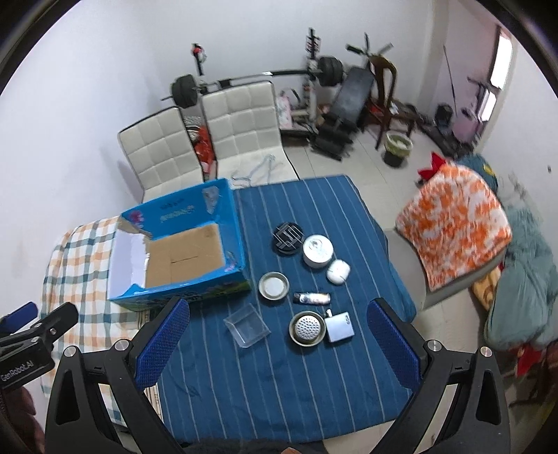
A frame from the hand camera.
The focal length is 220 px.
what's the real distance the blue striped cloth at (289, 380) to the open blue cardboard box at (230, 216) About 364 millimeters.
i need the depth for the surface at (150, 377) About 63 millimeters.
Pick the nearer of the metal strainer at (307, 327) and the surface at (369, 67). The metal strainer at (307, 327).
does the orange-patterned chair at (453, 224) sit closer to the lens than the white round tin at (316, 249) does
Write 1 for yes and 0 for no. 0
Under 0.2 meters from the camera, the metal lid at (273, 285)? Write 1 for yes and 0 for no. 0
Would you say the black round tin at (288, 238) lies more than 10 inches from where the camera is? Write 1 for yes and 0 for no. 1
